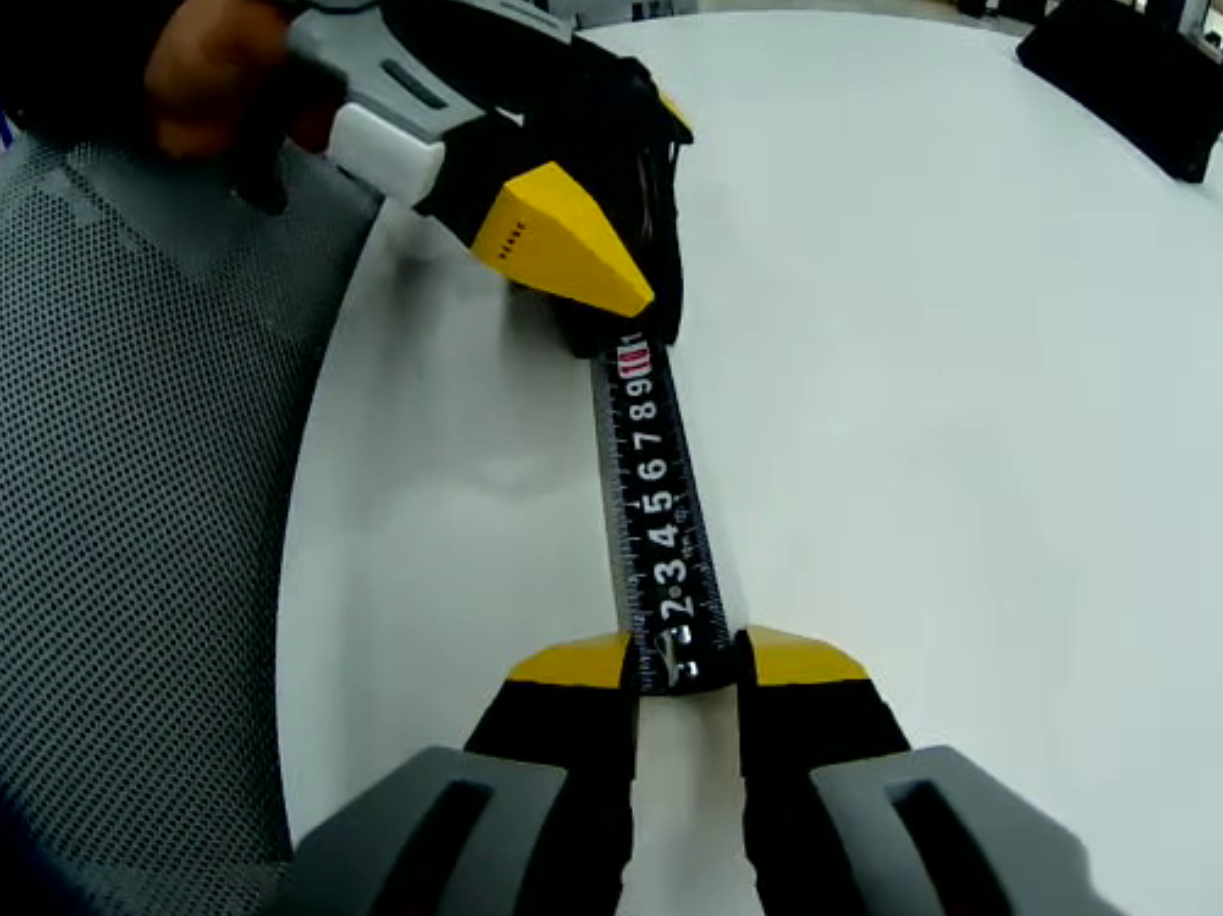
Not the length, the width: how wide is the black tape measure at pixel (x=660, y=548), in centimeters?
2.4 cm

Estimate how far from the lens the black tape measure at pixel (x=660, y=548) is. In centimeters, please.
12.8 cm

